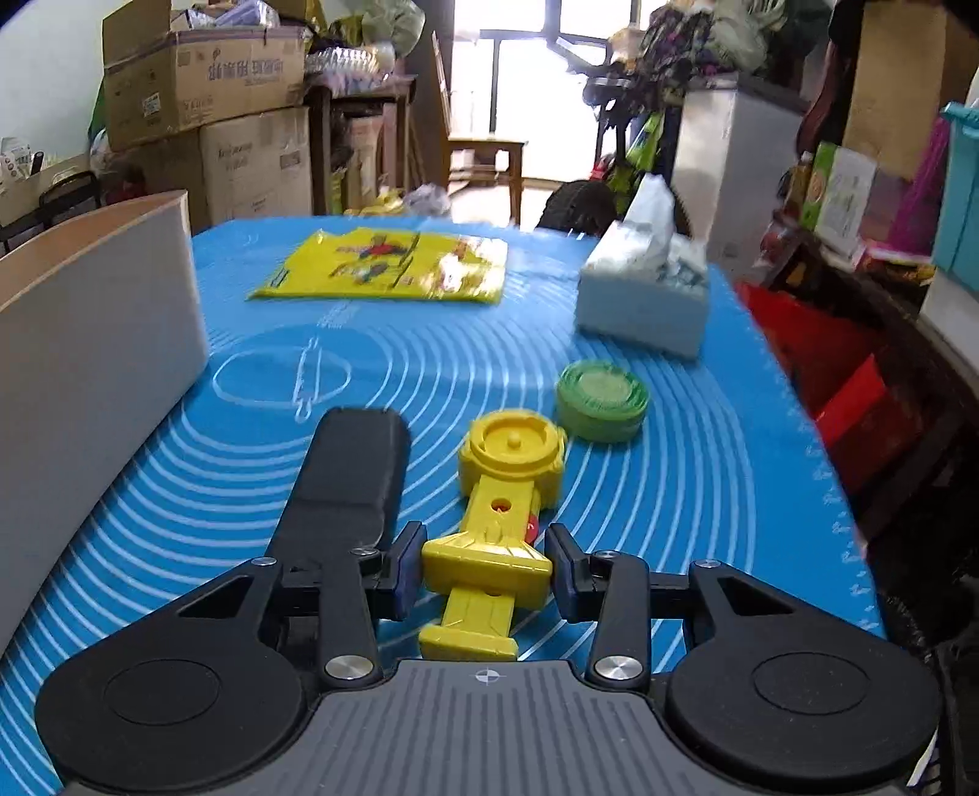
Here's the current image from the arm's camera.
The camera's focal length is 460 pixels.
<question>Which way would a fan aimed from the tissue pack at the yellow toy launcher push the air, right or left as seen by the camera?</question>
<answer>left</answer>
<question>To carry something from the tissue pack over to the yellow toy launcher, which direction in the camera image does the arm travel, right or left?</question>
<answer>left</answer>
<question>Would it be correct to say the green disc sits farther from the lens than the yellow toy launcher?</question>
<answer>yes</answer>
